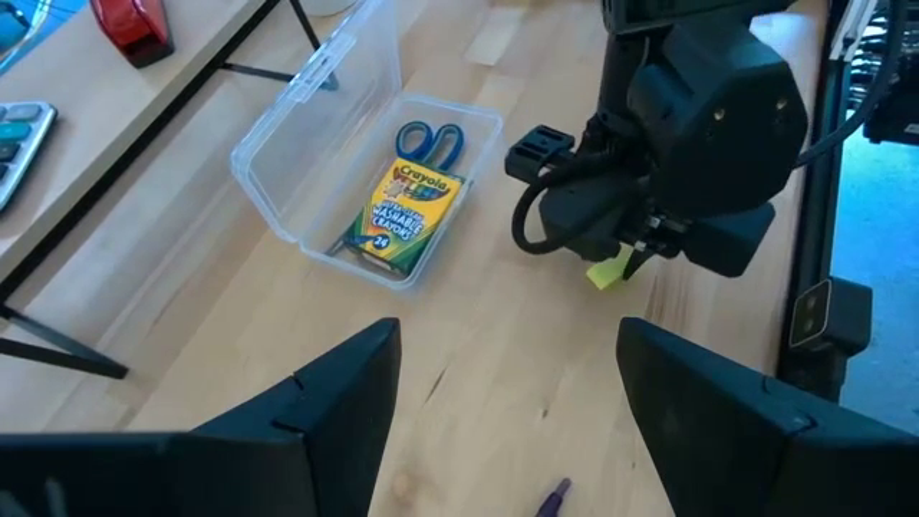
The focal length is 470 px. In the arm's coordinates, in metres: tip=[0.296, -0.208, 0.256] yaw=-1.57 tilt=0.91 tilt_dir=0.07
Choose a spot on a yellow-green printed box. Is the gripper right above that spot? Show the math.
Yellow-green printed box: at (401, 220)
Where the gripper would land: (511, 487)
Gap right in the picture ≈ -0.091 m
Gap up in the picture ≈ 0.223 m
Picture right, in the arm's axes = (cos(yaw), sin(yaw)) = (cos(-1.57), sin(-1.57)) = (0.001, -1.000)
Picture up, in the arm's axes = (-sin(yaw), cos(yaw)) = (1.000, 0.001)
Move = gap right × picture right + gap up × picture up = -0.091 × (0.001, -1.000) + 0.223 × (1.000, 0.001) = (0.223, 0.091) m
Goal = tip + move = (0.296, -0.208) + (0.223, 0.091) = (0.519, -0.117) m
Length of the move = √(0.223² + 0.091²) = 0.241 m
Lined up (within 0.02 m)? 0.241 ≥ 0.02, so no
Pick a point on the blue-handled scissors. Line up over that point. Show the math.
Blue-handled scissors: at (430, 141)
Where the gripper would land: (511, 487)
Gap right in the picture ≈ -0.071 m
Gap up in the picture ≈ 0.343 m
Picture right, in the arm's axes = (cos(yaw), sin(yaw)) = (cos(-1.57), sin(-1.57)) = (0.001, -1.000)
Picture up, in the arm's axes = (-sin(yaw), cos(yaw)) = (1.000, 0.001)
Move = gap right × picture right + gap up × picture up = -0.071 × (0.001, -1.000) + 0.343 × (1.000, 0.001) = (0.343, 0.071) m
Goal = tip + move = (0.296, -0.208) + (0.343, 0.071) = (0.639, -0.137) m
Length of the move = √(0.343² + 0.071²) = 0.350 m
Lined up before moving (within 0.02 m)? 0.350 ≥ 0.02, so no
